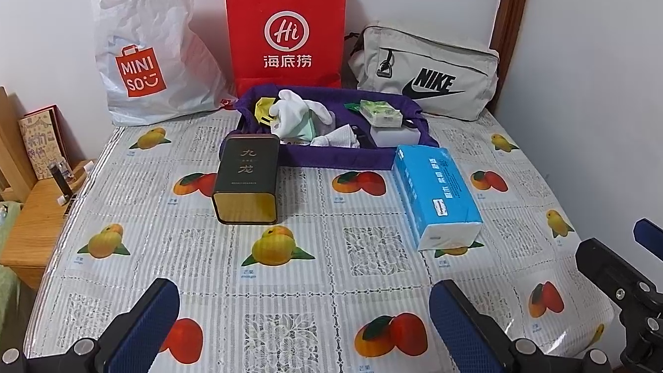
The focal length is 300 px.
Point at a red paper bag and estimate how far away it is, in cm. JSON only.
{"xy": [285, 35], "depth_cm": 52.8}
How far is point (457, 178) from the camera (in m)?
0.392
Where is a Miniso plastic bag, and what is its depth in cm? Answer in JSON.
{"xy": [147, 60], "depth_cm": 43.9}
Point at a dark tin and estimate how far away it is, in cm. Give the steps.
Location: (248, 178)
Endpoints: (216, 177), (276, 179)
Size in the image = √((276 − 216)² + (179 − 177)²) = 60 px
True size ≈ 7.7 cm
Distance from the camera = focal length × true size / size in the image = 300 × 7.7 / 60 = 38.5 cm
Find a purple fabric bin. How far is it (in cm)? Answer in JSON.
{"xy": [339, 156], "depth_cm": 46.7}
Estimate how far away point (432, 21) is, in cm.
64.1
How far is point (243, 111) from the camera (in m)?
0.521
